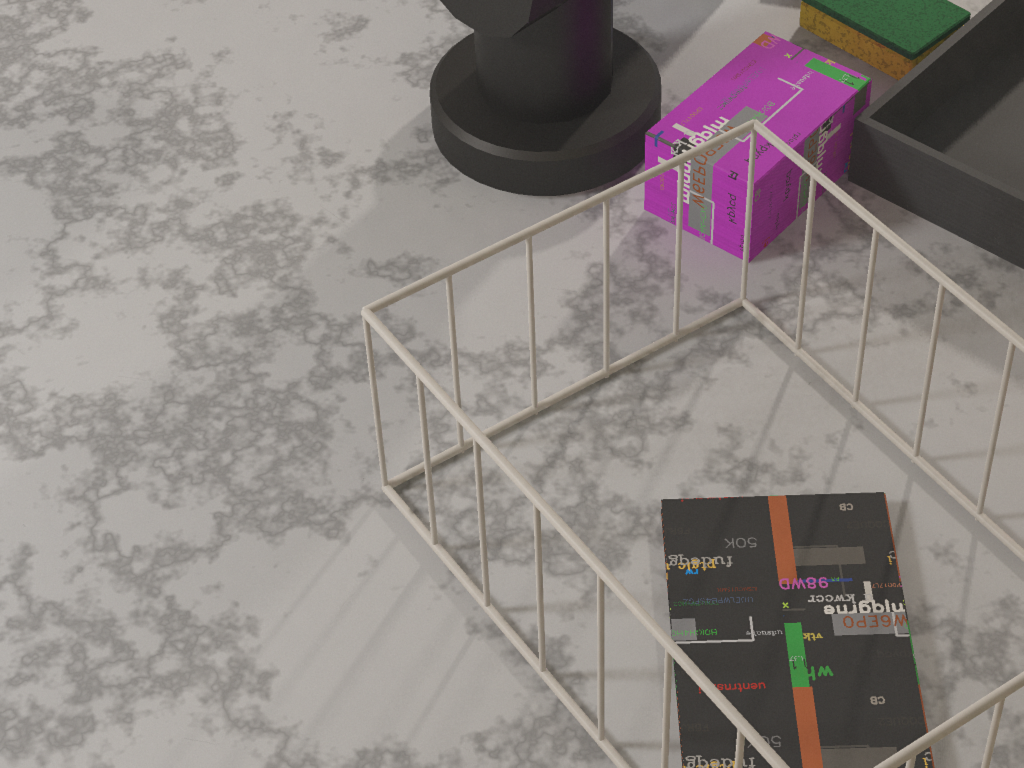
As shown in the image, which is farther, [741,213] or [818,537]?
[741,213]

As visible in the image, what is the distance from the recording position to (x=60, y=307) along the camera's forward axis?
1.236 m

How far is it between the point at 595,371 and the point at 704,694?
0.756ft

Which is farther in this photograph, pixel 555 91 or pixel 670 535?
pixel 555 91

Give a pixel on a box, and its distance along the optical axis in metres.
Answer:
(786, 105), 1.245 metres

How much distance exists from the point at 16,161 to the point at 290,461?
318 mm

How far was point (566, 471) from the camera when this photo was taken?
1136 millimetres

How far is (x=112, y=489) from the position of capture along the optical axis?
3.733ft

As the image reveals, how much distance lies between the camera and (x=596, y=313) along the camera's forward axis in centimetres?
121.8

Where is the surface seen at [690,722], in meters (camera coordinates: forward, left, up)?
(1.013, -0.085, -0.161)

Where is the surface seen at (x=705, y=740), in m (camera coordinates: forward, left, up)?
(1.005, -0.091, -0.169)

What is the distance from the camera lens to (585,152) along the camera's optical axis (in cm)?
126.6

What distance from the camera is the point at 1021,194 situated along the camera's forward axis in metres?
1.204

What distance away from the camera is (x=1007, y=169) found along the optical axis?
4.225ft

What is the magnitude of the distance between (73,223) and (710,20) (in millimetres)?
437

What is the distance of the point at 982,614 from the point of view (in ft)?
3.485

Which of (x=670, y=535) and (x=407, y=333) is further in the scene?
(x=407, y=333)

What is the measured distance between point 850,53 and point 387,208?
32.4cm
